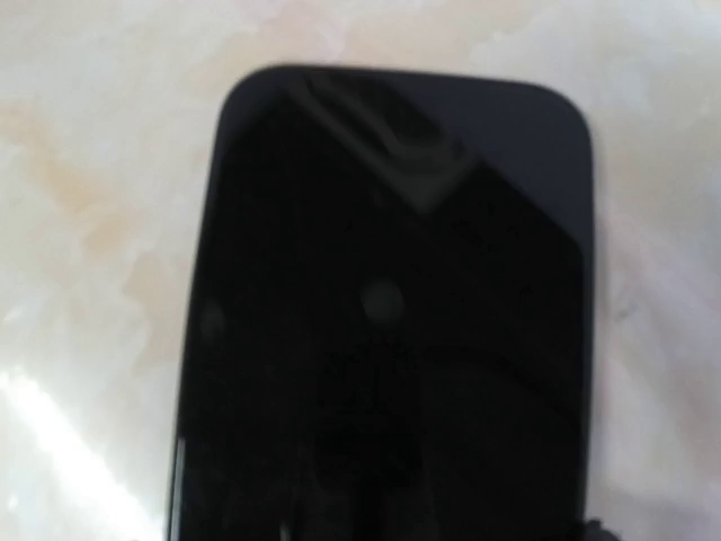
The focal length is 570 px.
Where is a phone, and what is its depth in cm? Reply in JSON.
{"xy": [386, 372], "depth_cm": 9.7}
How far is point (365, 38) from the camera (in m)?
0.114
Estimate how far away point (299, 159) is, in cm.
10.7
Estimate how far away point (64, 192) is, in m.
0.111
